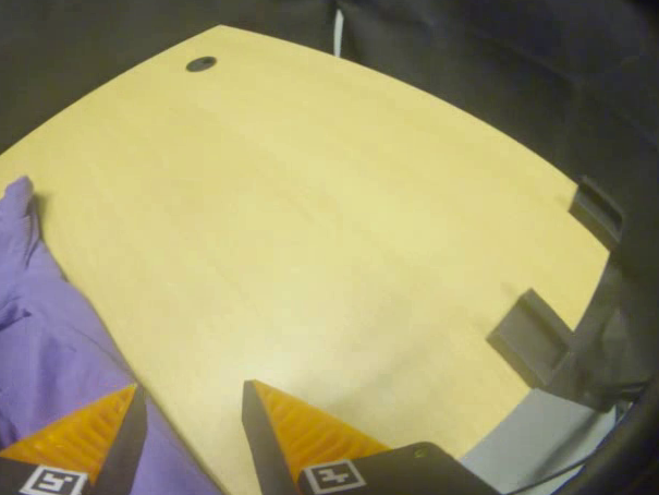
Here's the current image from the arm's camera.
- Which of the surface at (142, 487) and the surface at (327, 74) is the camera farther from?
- My answer is the surface at (327, 74).
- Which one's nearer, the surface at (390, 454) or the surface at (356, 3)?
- That's the surface at (390, 454).
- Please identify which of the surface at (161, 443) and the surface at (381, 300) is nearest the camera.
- It looks like the surface at (161, 443) is nearer.
